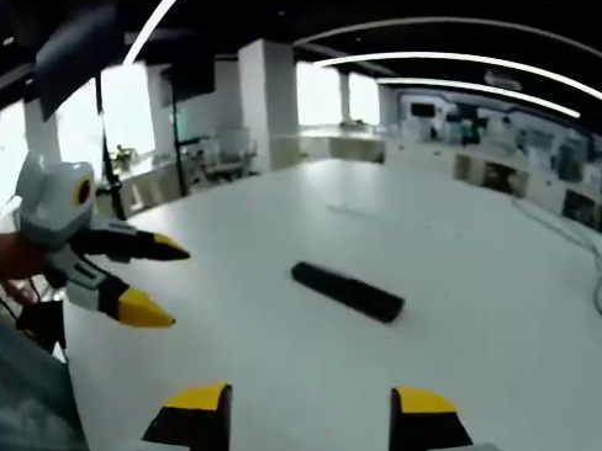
1. Which is further off, the spot at pixel (378, 67) or the spot at pixel (364, 381)? Reply in plain English.
That's the spot at pixel (378, 67).
2. Which is closer to where the photo was taken from, the spot at pixel (460, 154) or the spot at pixel (510, 206)? Reply in plain English.
The spot at pixel (510, 206) is in front.
3. Which one is farther, camera-wise: the spot at pixel (380, 59) or the spot at pixel (478, 366)? Reply in plain English.
The spot at pixel (380, 59) is farther.
